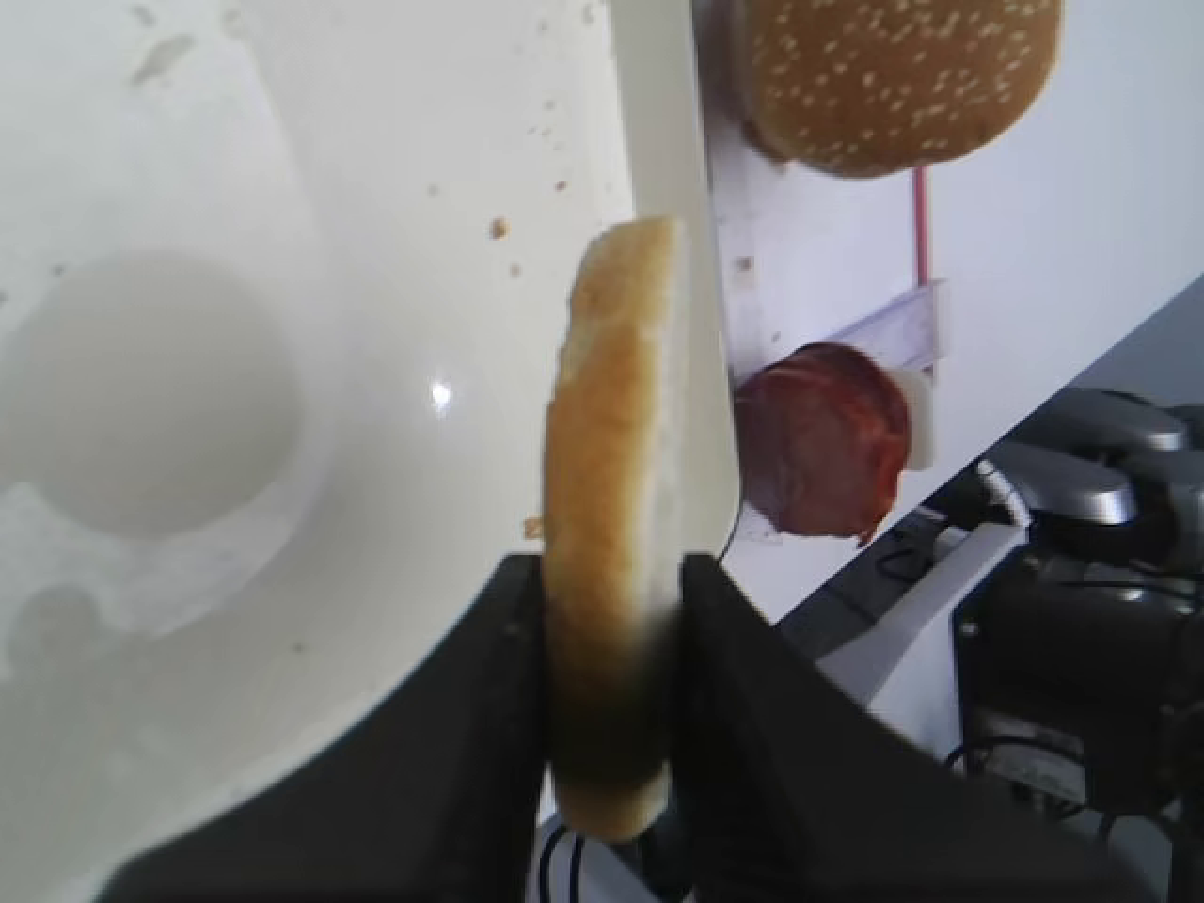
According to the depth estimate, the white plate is 8.6 inches from the camera.
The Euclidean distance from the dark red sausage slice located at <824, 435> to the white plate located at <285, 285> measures 6.8 inches.
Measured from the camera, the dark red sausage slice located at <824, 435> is 11.8 inches away.
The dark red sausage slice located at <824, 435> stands 2.7 inches high.
